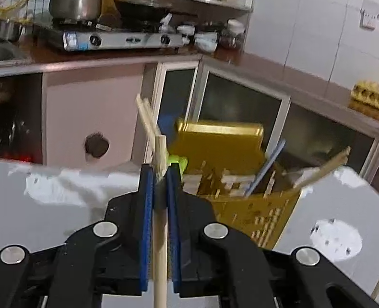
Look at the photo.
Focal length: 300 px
Along the camera's viewing axis, the yellow perforated utensil caddy @ x=255, y=207 is 0.29 m out.
Along the camera's viewing axis, pixel x=155, y=75 is 1.37 m out.
Along the camera's viewing axis, pixel x=225, y=100 is 1.57 m out.
Along the camera's viewing axis, pixel x=260, y=55 is 1.93 m out.
Along the camera's viewing axis, pixel x=176, y=8 is 1.92 m out.
Along the camera's viewing axis, pixel x=39, y=19 is 1.17 m out.
